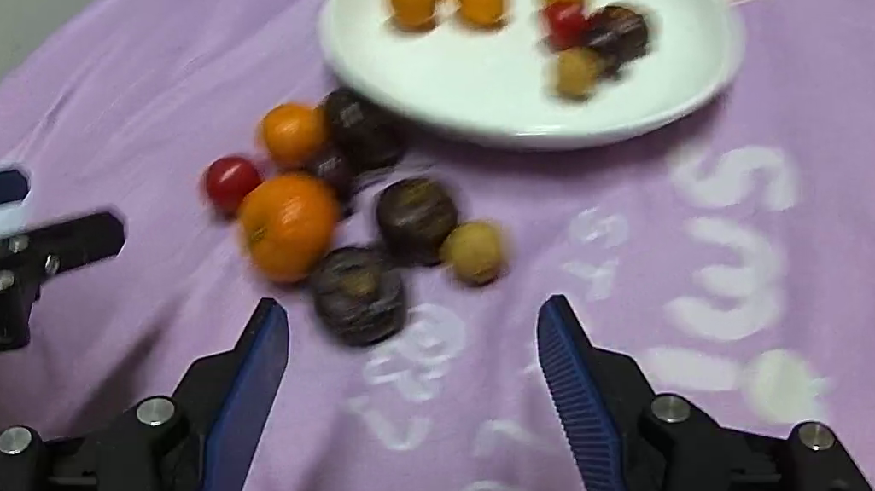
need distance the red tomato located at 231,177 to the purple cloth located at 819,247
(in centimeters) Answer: about 28.4 centimeters
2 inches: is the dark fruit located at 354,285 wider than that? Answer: no
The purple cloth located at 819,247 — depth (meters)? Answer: about 0.191 meters
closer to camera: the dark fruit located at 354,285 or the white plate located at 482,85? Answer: the dark fruit
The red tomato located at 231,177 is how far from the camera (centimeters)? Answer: about 24.3 centimeters
